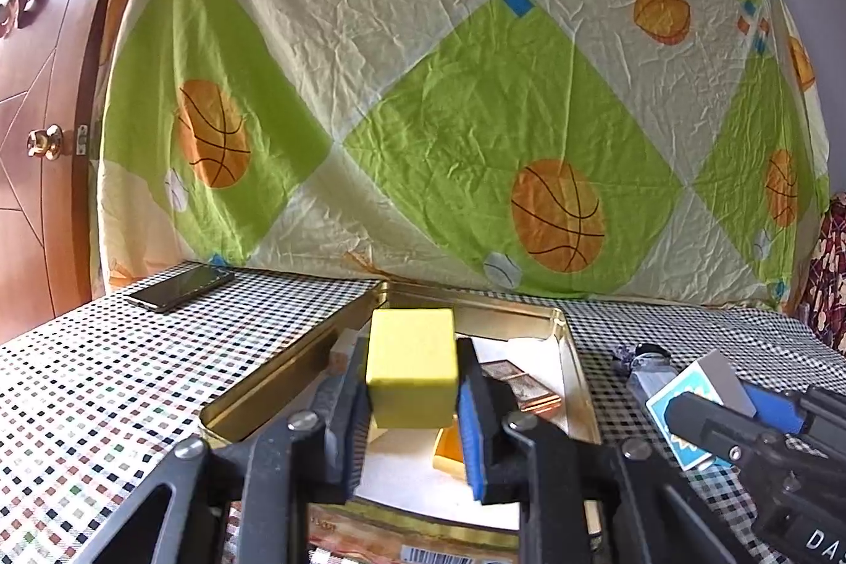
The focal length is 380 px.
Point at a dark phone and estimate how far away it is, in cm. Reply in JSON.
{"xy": [171, 293], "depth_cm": 40.1}
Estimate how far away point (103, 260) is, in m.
0.482
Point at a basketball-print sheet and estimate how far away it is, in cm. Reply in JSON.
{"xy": [367, 61], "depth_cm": 46.1}
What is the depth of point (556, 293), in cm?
55.3
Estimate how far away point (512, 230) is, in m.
0.512
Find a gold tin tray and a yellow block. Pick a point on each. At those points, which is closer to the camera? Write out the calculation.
Gold tin tray: pixel (363, 529), depth ≈ 12.2 cm
Yellow block: pixel (411, 373), depth ≈ 9.8 cm
Comparison: 9.8 < 12.2
Closer to the camera: yellow block
